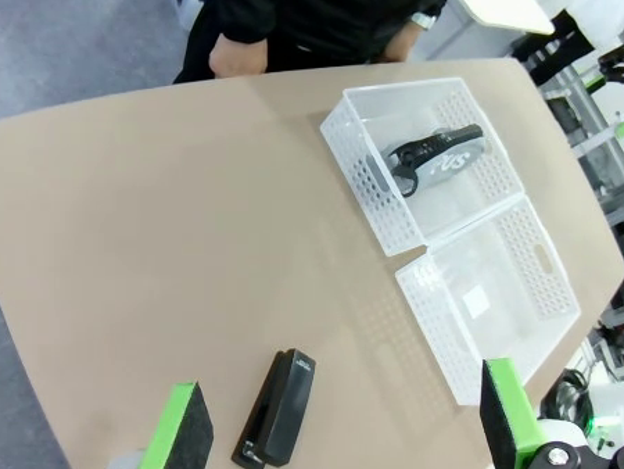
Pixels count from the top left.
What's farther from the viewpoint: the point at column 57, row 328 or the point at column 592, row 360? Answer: I think the point at column 592, row 360.
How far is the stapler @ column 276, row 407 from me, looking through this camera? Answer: Roughly 42.4 centimeters.
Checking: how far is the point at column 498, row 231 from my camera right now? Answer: Looks like 78.6 centimeters.
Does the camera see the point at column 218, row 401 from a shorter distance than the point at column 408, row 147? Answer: yes
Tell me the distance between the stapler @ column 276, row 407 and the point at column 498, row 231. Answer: Approximately 51.8 centimeters.
